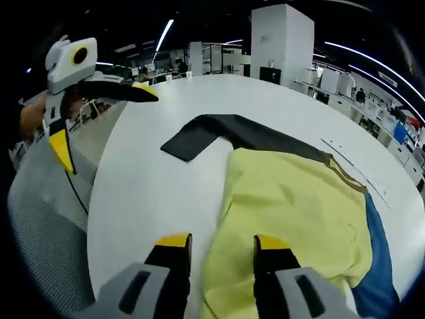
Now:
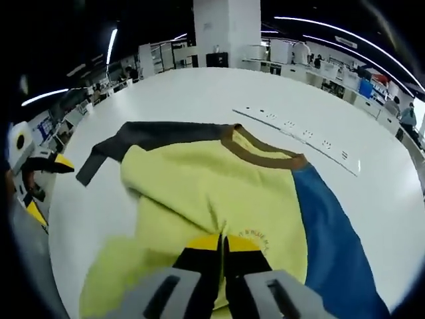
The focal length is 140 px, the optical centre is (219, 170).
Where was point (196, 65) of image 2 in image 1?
[248, 75]
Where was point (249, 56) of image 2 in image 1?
[301, 78]
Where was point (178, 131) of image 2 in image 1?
[291, 145]
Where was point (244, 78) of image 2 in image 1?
[311, 106]
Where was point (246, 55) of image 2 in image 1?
[298, 77]
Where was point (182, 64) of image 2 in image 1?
[229, 69]
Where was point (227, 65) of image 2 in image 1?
[279, 82]
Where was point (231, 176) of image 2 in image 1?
[338, 191]
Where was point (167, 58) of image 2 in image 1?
[215, 60]
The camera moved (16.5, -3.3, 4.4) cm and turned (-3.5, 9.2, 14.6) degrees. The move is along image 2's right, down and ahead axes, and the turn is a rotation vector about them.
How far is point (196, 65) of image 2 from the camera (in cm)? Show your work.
Same point in image 1: (248, 75)
Lens distortion: too large to triangulate
Estimated depth ≈ 253.2 cm
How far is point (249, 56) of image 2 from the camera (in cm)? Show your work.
Same point in image 1: (301, 78)
Lens distortion: too large to triangulate
Estimated depth ≈ 176.6 cm
